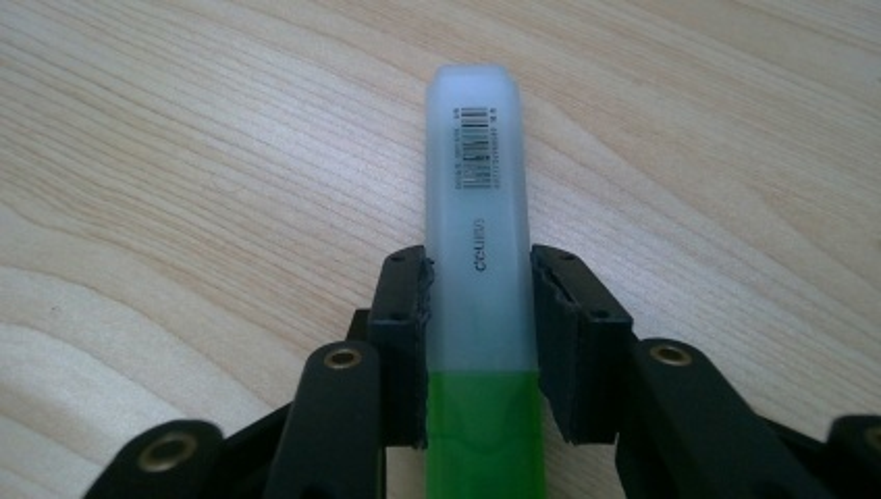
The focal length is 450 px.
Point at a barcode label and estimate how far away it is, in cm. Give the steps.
Pixel: (474, 132)
Edges: (456, 148), (497, 148)
Span in the image = 497 - 456 = 41 px
True span ≈ 1.0 cm
Distance from the camera = focal length · true span / span in the image = 450 · 1.0 / 41 = 11.0 cm
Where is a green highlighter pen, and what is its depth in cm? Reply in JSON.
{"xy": [485, 464], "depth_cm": 7.3}
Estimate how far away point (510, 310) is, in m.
0.09
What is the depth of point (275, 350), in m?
0.11
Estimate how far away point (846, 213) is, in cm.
12.3
